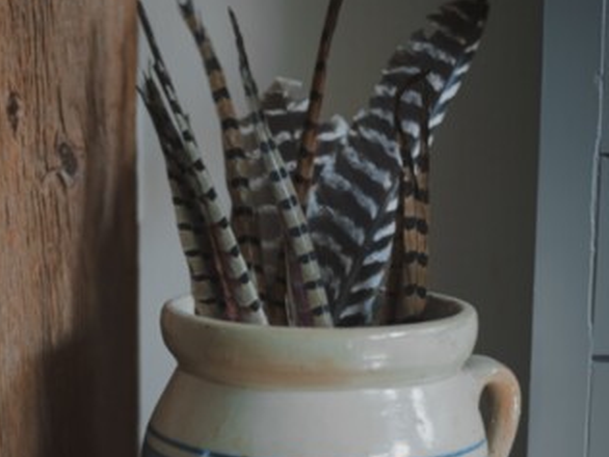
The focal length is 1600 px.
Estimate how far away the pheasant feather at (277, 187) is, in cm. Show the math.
Endpoints: (229, 9), (327, 327)
Real size ≈ 19.4 cm
Size in pixels = √((327 − 229)² + (327 − 9)²) = 333 px
Depth = focal length × real size ÷ size in pixels = 1600 × 19.4 ÷ 333 = 93.2 cm
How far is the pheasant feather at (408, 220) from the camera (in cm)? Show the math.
Endpoints: (408, 89), (398, 323)
Real size ≈ 13.9 cm
Size in pixels = √((408 − 398)² + (323 − 89)²) = 234 px
Depth = focal length × real size ÷ size in pixels = 1600 × 13.9 ÷ 234 = 95.0 cm
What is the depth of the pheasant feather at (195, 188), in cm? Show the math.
Endpoints: (138, 3), (245, 323)
Real size ≈ 19.8 cm
Size in pixels = √((245 − 138)² + (323 − 3)²) = 337 px
Depth = focal length × real size ÷ size in pixels = 1600 × 19.8 ÷ 337 = 94.0 cm
